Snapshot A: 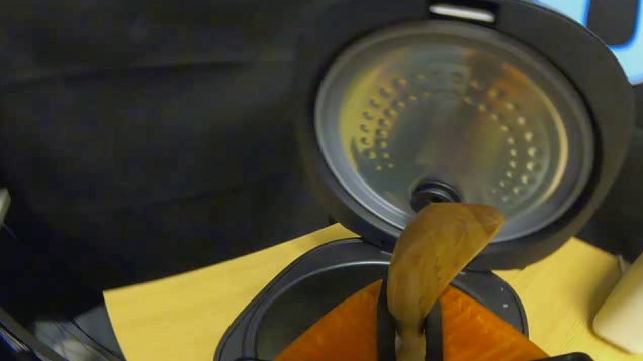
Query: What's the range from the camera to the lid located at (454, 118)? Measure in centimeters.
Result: 17.8 centimetres.
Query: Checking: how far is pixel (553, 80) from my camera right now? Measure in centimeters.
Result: 11.9 centimetres.
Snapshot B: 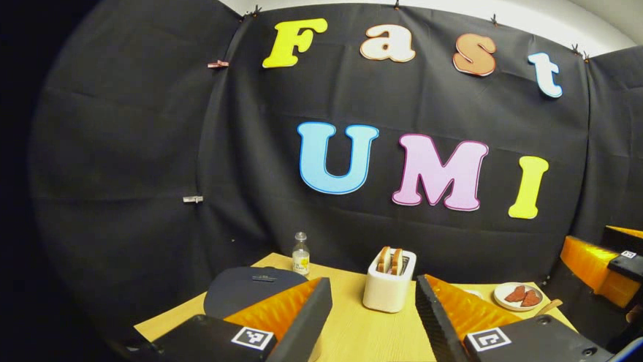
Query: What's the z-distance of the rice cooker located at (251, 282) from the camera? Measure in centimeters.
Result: 49.0 centimetres.
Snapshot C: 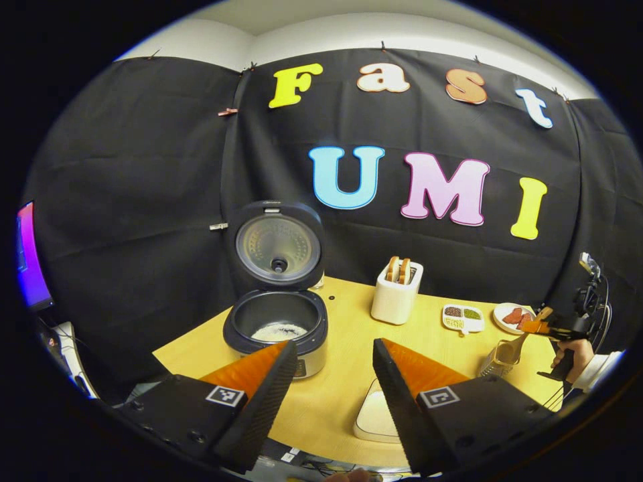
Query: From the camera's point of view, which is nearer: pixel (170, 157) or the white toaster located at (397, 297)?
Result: The white toaster located at (397, 297).
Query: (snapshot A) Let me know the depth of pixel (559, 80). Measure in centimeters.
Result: 11.7 centimetres.
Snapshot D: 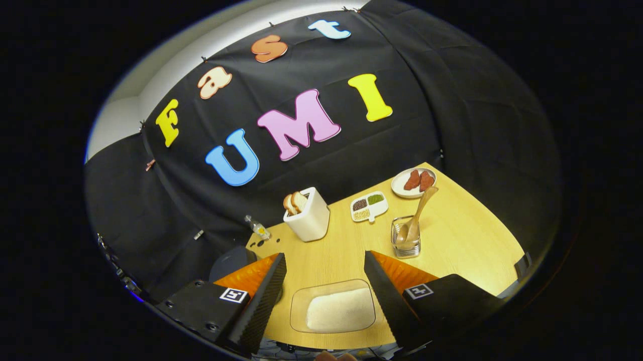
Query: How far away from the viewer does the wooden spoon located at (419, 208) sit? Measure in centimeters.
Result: 32.4 centimetres.
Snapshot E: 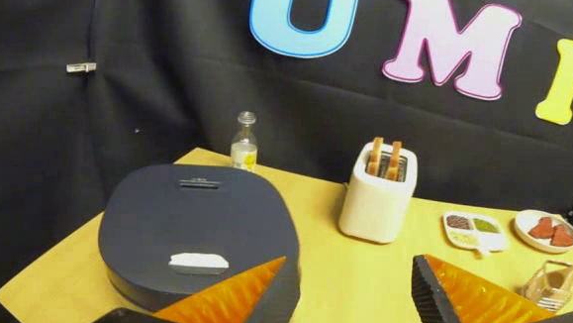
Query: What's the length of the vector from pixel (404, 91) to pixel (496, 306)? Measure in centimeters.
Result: 79.1 centimetres.
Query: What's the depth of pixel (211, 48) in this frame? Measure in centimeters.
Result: 84.6 centimetres.
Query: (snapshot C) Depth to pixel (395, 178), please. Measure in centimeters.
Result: 80.2 centimetres.
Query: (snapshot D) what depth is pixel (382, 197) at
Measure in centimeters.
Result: 62.9 centimetres.
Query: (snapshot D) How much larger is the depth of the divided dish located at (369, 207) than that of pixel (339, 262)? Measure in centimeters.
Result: 15.7 centimetres.
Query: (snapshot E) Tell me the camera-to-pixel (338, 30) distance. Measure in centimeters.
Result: 75.7 centimetres.
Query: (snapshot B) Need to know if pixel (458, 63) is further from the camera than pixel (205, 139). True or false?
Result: False.
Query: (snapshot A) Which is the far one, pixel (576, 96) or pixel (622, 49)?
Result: Pixel (622, 49).
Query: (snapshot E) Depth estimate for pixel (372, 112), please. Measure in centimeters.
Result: 83.4 centimetres.
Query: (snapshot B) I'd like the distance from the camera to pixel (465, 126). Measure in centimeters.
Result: 74.3 centimetres.
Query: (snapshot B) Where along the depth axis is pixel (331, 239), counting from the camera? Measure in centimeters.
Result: 97.9 centimetres.
